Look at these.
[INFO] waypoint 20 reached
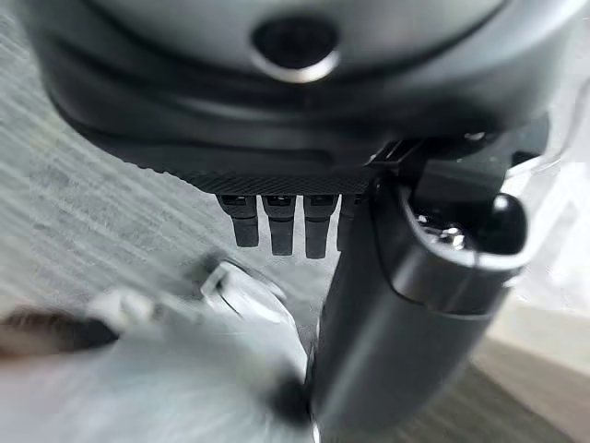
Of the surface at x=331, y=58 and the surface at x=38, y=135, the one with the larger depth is the surface at x=38, y=135.
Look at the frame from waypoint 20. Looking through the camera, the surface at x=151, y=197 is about 0.551 m away.
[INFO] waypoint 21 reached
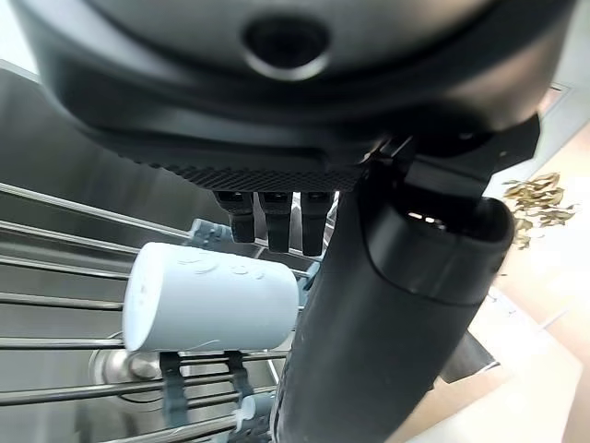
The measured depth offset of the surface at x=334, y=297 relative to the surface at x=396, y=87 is 0.026 m.
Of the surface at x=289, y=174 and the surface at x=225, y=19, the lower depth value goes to the surface at x=225, y=19.
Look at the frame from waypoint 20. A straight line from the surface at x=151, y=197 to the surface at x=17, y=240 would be 0.245 m long.
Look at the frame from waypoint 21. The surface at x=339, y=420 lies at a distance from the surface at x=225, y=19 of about 0.094 m.
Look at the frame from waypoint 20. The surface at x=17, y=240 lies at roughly 0.510 m from the camera.
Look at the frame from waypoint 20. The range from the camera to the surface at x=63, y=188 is 0.519 m.
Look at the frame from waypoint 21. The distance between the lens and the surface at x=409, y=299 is 0.060 m.
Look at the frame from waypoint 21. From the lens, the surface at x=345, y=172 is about 0.068 m away.
